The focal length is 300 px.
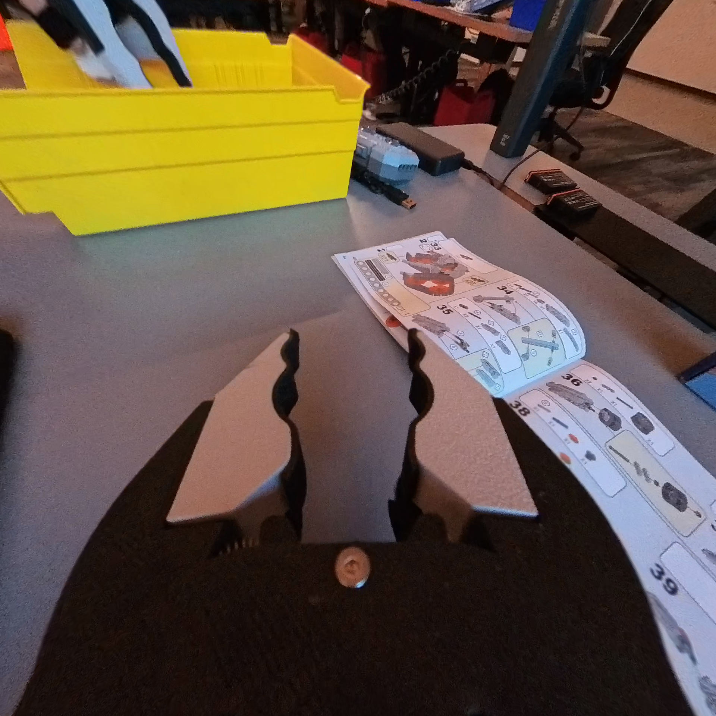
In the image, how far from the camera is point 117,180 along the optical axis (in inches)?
9.59

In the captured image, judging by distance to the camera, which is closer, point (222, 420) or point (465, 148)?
point (222, 420)

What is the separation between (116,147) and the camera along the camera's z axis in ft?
0.743

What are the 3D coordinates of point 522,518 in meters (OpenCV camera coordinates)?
(0.034, 0.033, 0.061)

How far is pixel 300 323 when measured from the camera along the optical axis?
230mm

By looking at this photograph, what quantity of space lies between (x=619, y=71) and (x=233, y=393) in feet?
10.565

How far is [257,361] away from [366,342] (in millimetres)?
124

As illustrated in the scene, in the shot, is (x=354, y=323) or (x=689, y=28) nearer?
(x=354, y=323)

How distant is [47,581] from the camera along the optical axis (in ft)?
0.424

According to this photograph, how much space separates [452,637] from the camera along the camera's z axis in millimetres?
43

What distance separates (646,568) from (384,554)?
0.184m

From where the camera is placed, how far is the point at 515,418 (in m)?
0.085

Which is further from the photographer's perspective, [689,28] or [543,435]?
[689,28]

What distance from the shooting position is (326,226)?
31.2 centimetres

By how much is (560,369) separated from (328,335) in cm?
17.4

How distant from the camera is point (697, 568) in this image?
0.152 metres

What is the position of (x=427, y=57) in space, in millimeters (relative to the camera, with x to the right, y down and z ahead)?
(534, -2299, 2296)

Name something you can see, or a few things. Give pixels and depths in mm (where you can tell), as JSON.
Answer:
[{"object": "open instruction booklet", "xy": [503, 333], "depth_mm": 210}, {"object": "black power brick", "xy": [422, 145]}, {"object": "USB cable", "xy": [405, 201]}, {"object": "bin", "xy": [186, 155], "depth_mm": 249}, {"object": "grey table", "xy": [155, 310], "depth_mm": 225}]
